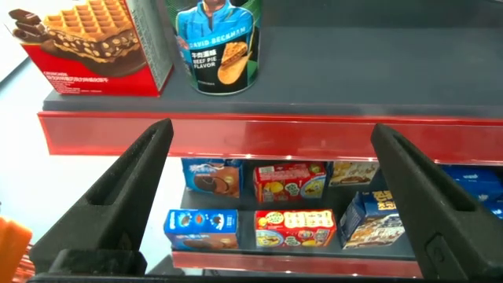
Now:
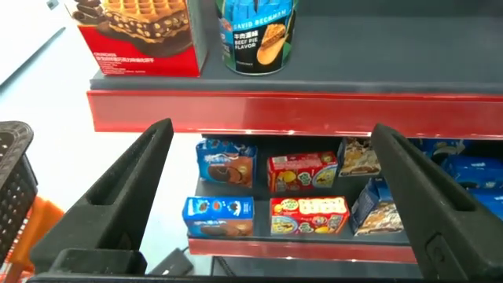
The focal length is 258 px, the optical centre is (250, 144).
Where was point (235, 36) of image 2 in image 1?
[192, 55]
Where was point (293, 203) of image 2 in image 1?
[278, 216]
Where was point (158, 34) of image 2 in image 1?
[108, 54]
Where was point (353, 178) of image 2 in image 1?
[342, 188]
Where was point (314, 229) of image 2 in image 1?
[301, 243]
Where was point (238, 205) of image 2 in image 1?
[221, 218]
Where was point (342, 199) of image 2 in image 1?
[329, 212]
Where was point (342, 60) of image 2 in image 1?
[314, 76]
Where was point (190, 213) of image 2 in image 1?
[172, 226]
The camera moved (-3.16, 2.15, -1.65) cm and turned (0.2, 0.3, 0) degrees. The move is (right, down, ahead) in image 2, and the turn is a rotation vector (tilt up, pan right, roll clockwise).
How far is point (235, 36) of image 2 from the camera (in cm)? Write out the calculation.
In image 1: (192, 55)
Lens distortion: small
Corrected for the turn = (192, 55) rotated by (-0.2, -0.3, 0) degrees = (191, 56)
Shift in x = 191 - 235 = -44 px
Pixels from centre = 191 - 250 = -59 px
Depth = (focal length * move right - pixels from centre * move ahead) / shift = (258 * (-3.16) - (-59) * (-1.65)) / (-44) = (-815.28 - 97.35) / (-44) = -912.63 / (-44) = 20.7 cm
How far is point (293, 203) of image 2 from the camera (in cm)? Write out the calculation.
In image 1: (278, 216)
Lens distortion: small
Corrected for the turn = (278, 216) rotated by (-0.2, -0.3, 0) degrees = (277, 217)
Shift in x = 277 - 293 = -16 px
Pixels from centre = 277 - 250 = 27 px
Depth = (focal length * move right - pixels from centre * move ahead) / shift = (258 * (-3.16) - 27 * (-1.65)) / (-16) = (-815.28 - (-44.55)) / (-16) = -770.73 / (-16) = 48.2 cm
